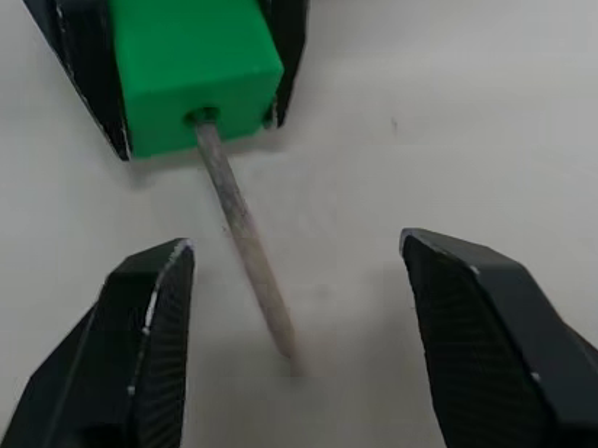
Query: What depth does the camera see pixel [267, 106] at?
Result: 11 centimetres.
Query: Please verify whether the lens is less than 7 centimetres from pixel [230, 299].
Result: No.
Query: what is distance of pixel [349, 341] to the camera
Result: 10 centimetres.
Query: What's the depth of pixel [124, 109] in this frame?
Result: 10 centimetres.
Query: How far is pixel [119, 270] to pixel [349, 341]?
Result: 4 centimetres.
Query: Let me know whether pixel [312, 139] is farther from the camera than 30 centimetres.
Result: No.
